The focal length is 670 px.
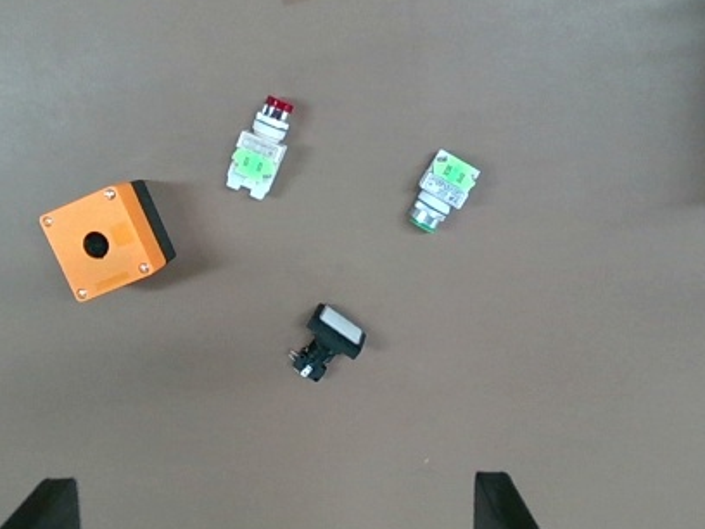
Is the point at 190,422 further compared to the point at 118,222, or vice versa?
the point at 190,422

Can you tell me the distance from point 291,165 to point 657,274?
1.063 ft

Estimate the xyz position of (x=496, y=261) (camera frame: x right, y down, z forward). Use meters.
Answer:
(0.123, -0.003, 0.580)

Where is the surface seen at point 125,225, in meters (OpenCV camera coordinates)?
(-0.180, -0.031, 0.520)

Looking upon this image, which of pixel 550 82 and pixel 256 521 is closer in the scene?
pixel 550 82

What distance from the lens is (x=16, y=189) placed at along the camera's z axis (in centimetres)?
57.9

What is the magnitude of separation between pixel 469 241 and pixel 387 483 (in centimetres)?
23.8

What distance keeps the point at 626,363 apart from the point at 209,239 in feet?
1.25

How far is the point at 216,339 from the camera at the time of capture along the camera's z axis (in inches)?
23.76

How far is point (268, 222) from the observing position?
579mm

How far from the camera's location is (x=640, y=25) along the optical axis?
21.01 inches

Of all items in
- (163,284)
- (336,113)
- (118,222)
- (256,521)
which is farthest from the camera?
(256,521)

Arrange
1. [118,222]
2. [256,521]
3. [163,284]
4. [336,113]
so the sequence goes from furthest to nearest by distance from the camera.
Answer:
[256,521]
[163,284]
[336,113]
[118,222]

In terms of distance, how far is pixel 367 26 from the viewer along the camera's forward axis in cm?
54.0

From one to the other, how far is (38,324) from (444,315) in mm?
370

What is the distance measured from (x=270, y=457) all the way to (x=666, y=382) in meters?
0.36

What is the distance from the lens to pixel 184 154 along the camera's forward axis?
1.863 feet

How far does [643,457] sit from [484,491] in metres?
0.54

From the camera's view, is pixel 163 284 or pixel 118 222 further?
pixel 163 284

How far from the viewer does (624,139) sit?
21.80 inches

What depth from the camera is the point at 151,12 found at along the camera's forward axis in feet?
1.78

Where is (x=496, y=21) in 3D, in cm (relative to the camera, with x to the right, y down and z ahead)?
(11.6, -19.6, 53.6)

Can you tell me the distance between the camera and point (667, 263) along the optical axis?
1.887 ft
